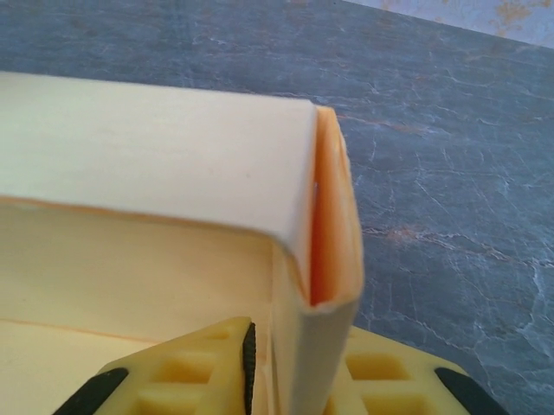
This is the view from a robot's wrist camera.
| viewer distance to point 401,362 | 6.6 centimeters |
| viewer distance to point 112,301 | 11.0 centimeters |
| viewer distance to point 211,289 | 9.7 centimeters |
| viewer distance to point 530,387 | 12.2 centimeters |
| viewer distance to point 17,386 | 11.5 centimeters |
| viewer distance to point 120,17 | 38.6 centimeters |
